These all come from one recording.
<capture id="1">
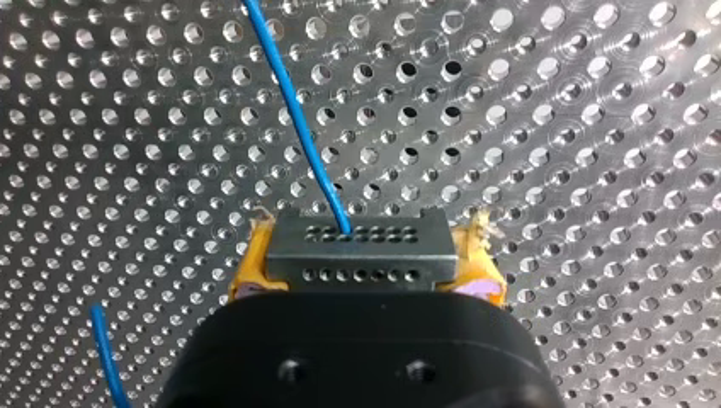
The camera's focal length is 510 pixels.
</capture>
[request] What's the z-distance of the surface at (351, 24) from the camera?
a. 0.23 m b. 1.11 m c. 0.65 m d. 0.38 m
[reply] a
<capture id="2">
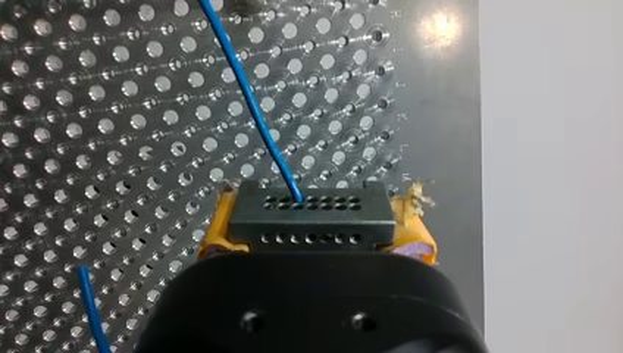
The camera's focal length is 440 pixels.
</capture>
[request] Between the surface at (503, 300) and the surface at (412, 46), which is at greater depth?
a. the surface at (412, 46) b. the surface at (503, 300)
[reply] b
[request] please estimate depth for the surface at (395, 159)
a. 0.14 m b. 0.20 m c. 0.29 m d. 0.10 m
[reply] c
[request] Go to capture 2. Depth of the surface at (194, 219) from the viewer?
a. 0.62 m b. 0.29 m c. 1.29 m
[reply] b
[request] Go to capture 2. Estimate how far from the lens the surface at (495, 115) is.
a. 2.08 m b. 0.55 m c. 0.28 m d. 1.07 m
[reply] c
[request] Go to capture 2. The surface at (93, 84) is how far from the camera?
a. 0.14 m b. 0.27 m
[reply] b
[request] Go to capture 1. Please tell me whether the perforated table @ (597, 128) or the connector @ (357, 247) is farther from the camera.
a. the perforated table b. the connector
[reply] a
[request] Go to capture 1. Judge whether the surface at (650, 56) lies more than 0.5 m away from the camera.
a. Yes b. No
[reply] b
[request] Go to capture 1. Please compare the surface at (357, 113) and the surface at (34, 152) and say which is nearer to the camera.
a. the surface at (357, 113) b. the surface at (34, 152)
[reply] a
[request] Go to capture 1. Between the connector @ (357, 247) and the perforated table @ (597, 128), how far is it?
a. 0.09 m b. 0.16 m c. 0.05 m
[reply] b
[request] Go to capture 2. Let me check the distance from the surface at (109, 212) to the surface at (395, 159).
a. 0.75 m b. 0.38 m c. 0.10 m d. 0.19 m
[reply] d
